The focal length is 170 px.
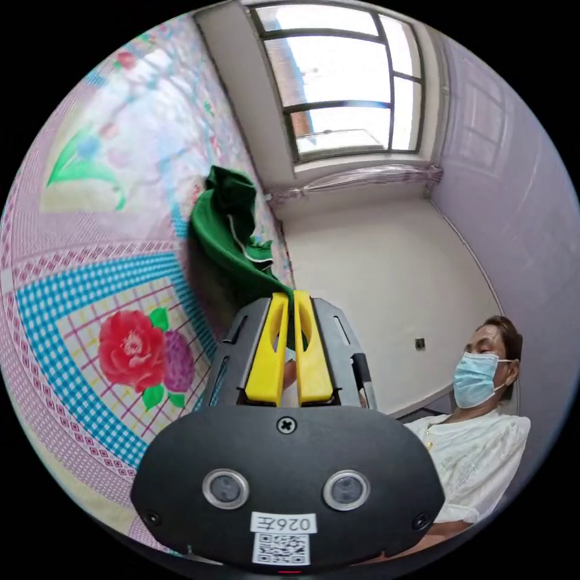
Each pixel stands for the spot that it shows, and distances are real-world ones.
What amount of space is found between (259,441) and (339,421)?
0.027m

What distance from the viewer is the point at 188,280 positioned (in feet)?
1.185

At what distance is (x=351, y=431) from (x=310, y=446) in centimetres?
1.4

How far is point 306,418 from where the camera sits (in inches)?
1.87

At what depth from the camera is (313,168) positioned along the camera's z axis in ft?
4.853

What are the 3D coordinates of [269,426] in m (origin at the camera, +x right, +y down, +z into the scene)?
(-0.008, 0.043, 0.045)

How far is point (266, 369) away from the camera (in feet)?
0.229

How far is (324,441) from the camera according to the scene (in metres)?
0.041

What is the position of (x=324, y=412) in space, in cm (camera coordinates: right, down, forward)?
(1.1, 4.0, 4.9)

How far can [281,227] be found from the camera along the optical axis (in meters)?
2.096

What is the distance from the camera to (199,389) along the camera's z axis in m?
0.306

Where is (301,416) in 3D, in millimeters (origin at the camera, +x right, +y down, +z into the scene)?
(2, 41, 48)

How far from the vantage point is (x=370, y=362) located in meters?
1.477

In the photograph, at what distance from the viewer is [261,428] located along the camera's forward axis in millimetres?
44
